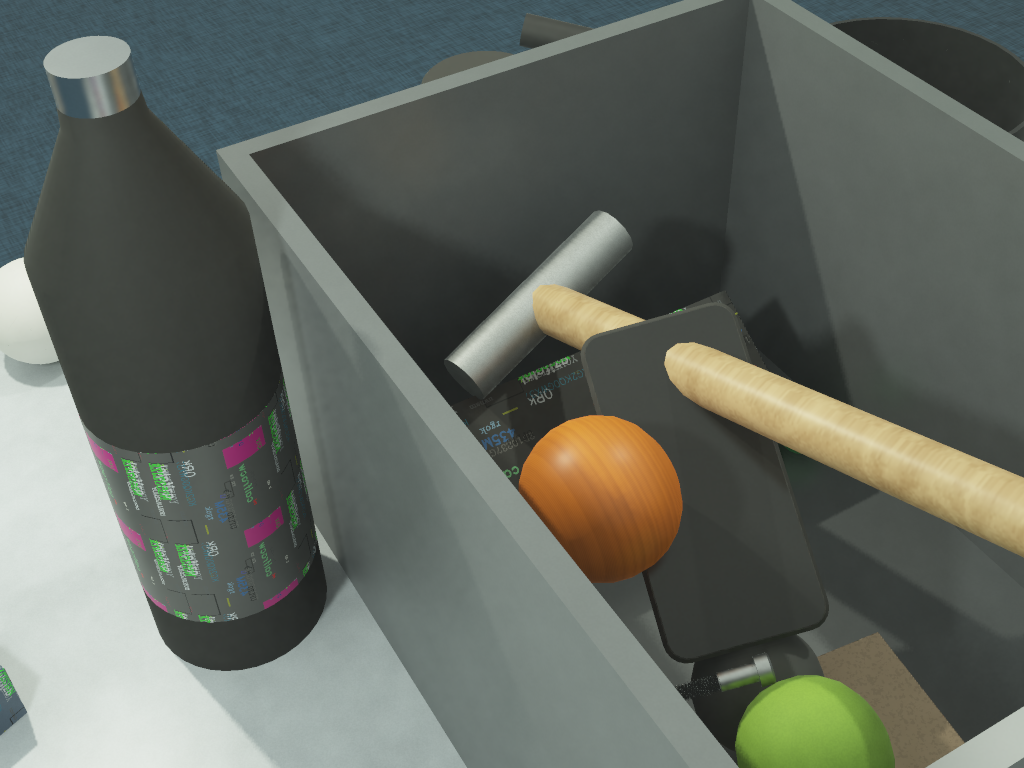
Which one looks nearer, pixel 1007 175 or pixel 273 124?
pixel 1007 175

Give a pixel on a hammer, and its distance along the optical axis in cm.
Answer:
(742, 393), 52.4 cm

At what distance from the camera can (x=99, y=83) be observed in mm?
446

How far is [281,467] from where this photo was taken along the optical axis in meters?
0.57

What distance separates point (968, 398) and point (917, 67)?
36.8cm

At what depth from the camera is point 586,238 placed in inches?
25.13

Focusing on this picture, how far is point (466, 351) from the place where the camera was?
2.027 ft

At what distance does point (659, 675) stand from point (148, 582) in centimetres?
31.8

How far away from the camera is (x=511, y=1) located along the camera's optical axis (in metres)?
2.52

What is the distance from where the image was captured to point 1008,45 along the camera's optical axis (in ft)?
7.65

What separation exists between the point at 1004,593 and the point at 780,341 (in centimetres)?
19.5

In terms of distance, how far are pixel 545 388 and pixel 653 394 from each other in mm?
99

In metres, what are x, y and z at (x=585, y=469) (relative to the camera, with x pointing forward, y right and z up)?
(0.486, 0.028, -0.032)

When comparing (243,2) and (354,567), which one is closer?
(354,567)

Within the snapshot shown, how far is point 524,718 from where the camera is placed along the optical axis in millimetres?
474

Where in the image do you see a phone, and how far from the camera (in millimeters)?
(728,493), 543 millimeters

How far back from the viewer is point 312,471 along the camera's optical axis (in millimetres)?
653

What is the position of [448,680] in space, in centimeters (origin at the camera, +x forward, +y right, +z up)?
(55.9, -2.8, -12.9)

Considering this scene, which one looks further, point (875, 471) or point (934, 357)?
point (934, 357)
